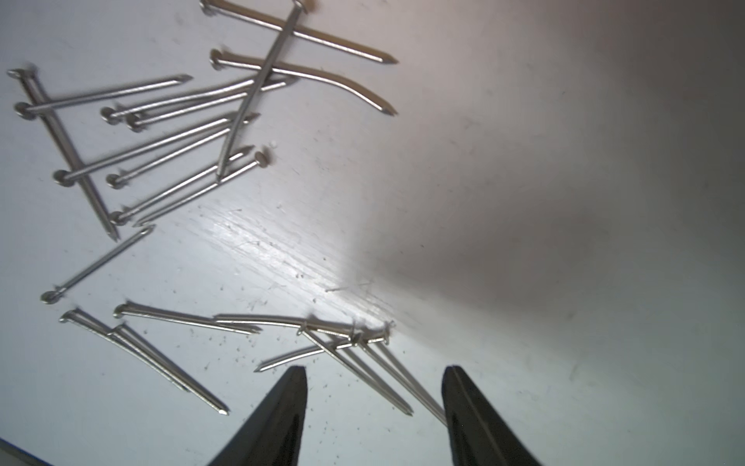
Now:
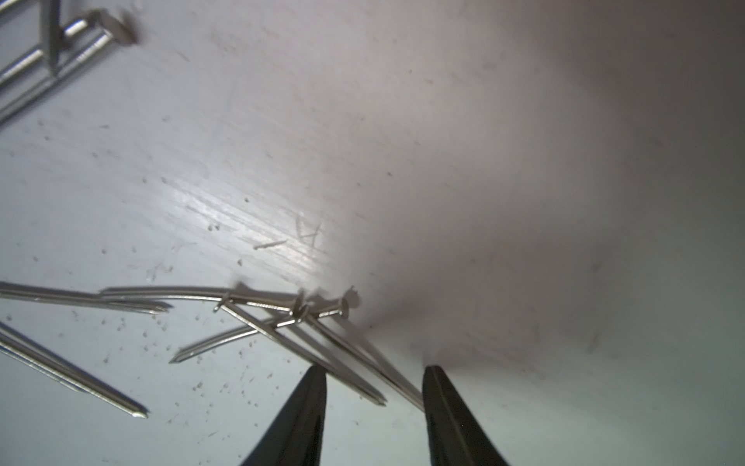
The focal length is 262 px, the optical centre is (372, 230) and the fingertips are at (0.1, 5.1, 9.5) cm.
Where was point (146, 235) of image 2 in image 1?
[252, 279]
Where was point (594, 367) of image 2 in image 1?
[577, 393]
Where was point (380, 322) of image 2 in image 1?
[411, 349]
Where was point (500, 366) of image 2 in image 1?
[502, 387]
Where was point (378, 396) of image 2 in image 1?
[407, 407]
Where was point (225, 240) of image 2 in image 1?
[306, 285]
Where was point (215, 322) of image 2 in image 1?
[291, 342]
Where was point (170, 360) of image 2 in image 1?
[254, 370]
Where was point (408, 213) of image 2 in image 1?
[434, 272]
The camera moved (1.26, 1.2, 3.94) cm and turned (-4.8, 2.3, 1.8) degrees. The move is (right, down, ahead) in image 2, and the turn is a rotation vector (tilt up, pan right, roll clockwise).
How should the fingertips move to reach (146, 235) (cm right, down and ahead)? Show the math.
In image 1: (252, 279)
Lens distortion: small
With the camera's turn undone = (252, 279) rotated by (4.8, -2.3, -1.8) degrees = (242, 261)
Disparity in x = 242 - 146 = 96 px
Pixels from centre = 242 - 372 = -130 px
Depth = (focal length · move right - pixels from centre · move ahead) / disparity = (262 · 1.26 - (-130) · 3.94) / 96 = (330.12 - (-512.2)) / 96 = 842.32 / 96 = 8.8 cm
Right of the camera = (x - centre x) · depth / focal length = (146 - 372) · 8.8 / 262 = -7.6 cm
Down from the camera = (y - centre y) · depth / focal length = (235 - 230) · 8.8 / 262 = 0.2 cm
Offset = (right, down, depth) - fingertips = (-7.6, 0.2, 8.8) - (0.1, 5.1, 9.5) = (-7.7, -4.9, -0.7) cm
Between the fingers? no
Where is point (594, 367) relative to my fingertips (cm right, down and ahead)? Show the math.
In image 1: (577, 393)
Lens distortion: small
With the camera's turn undone = (577, 393) rotated by (4.8, -2.3, -1.8) degrees = (556, 354)
Disparity in x = 556 - 594 = -38 px
Pixels from centre = 556 - 372 = 184 px
Depth = (focal length · move right - pixels from centre · move ahead) / disparity = (262 · 1.26 - 184 · 3.94) / (-38) = (330.12 - 724.96) / (-38) = -394.84 / (-38) = 10.4 cm
Right of the camera ≈ 8.8 cm
Down from the camera ≈ 5.1 cm
Offset = (right, down, depth) - fingertips = (8.8, 5.1, 10.4) - (0.1, 5.1, 9.5) = (8.7, 0.0, 0.9) cm
Between the fingers? no
